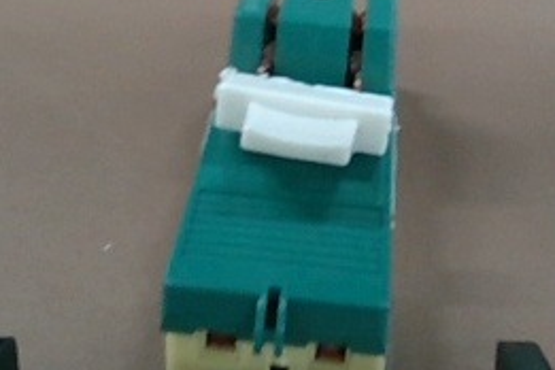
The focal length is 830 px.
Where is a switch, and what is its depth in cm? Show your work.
Location: (283, 198)
Edges: (195, 176), (394, 193)
Size in the image = sqrt((394 - 195)**2 + (193 - 176)**2) = 200 px
True size ~ 4.2 cm
Depth = focal length * true size / size in the image = 830 * 4.2 / 200 = 17.4 cm
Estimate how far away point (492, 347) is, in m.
0.179
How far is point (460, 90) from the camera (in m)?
0.265
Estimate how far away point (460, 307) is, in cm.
18.8
